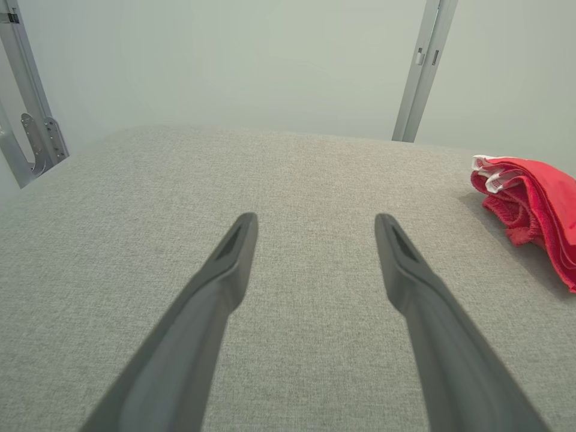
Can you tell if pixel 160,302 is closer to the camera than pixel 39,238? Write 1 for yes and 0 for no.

1

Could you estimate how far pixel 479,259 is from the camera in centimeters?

25.9 centimetres

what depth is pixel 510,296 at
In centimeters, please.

23.0 centimetres

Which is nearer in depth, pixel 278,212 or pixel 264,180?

Pixel 278,212

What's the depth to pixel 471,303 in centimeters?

22.4 centimetres

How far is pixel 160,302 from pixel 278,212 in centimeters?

13.2 centimetres

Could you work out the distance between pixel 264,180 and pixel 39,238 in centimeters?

21.2 centimetres

